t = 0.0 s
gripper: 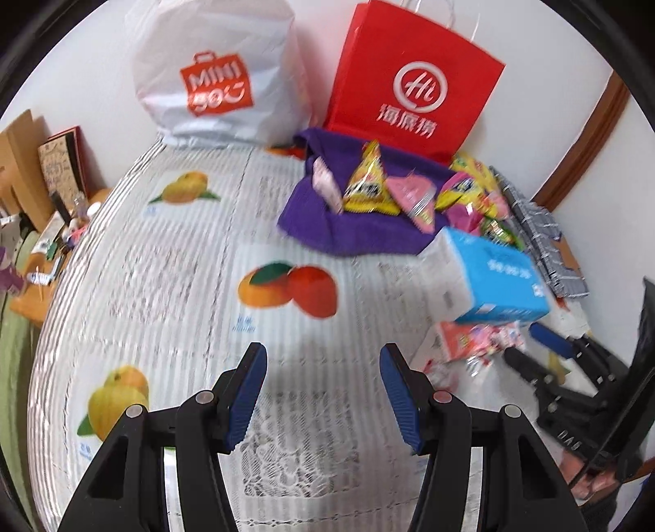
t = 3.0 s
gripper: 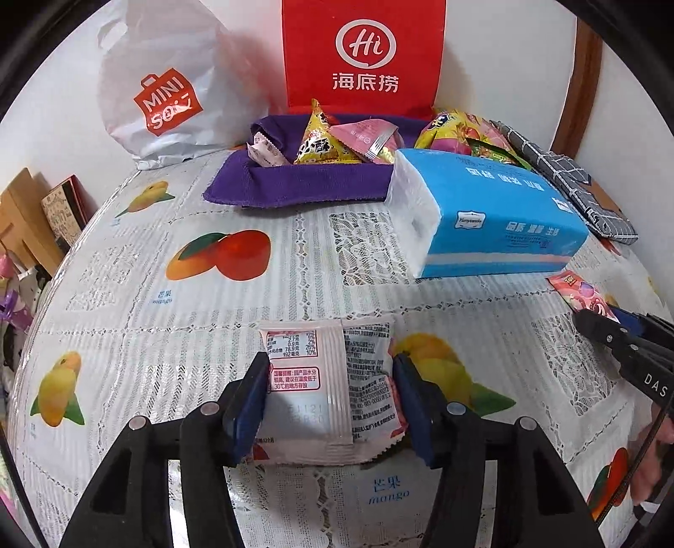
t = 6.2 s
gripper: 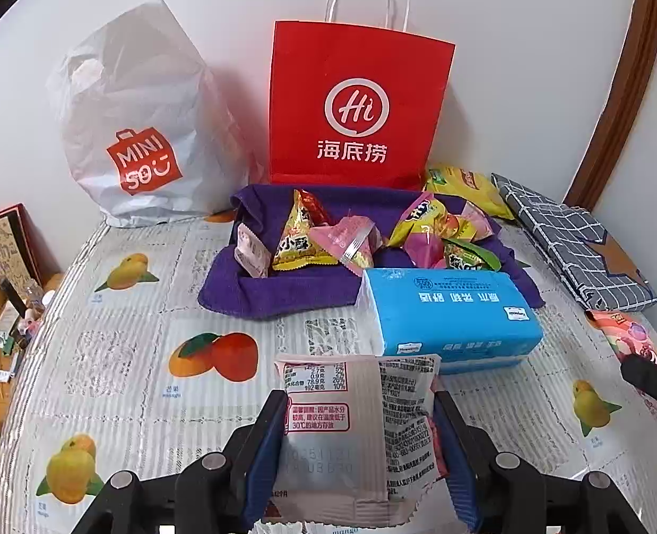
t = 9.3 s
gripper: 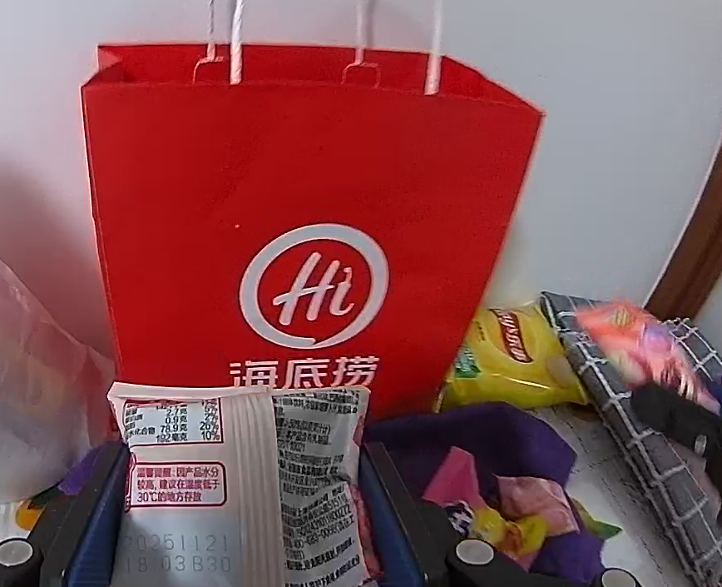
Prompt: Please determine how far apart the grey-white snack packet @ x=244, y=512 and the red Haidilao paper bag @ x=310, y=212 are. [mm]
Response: 177mm

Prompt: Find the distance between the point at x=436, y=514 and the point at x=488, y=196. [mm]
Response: 214mm

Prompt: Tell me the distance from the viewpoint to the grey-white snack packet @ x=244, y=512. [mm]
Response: 93mm

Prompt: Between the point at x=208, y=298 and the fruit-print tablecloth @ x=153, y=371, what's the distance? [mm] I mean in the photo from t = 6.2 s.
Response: 83mm

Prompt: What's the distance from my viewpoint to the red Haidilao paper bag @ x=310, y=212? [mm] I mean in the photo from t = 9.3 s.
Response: 249mm

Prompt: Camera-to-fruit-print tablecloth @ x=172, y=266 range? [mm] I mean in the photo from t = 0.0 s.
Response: 190mm

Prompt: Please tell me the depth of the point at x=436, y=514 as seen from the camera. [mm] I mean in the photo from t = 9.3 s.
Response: 92mm

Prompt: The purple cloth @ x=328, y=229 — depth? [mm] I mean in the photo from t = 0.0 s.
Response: 207mm

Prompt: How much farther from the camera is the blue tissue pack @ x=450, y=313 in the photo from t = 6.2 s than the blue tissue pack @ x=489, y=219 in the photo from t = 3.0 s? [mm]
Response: 124mm

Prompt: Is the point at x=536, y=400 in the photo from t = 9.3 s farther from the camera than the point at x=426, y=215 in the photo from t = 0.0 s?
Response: yes

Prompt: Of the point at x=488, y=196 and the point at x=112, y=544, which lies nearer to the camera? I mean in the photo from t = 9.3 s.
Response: the point at x=112, y=544

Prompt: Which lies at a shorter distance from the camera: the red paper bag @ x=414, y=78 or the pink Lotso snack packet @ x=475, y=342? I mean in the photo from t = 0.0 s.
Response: the pink Lotso snack packet

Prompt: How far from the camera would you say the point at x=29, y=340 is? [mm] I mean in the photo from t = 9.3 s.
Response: 252mm

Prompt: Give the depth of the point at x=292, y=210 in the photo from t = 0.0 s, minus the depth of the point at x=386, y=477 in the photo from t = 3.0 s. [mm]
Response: 125mm

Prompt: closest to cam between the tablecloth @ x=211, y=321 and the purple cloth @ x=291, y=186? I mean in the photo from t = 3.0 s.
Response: the tablecloth

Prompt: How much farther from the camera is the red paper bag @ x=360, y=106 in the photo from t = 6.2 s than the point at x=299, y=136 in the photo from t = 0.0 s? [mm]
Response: 86mm

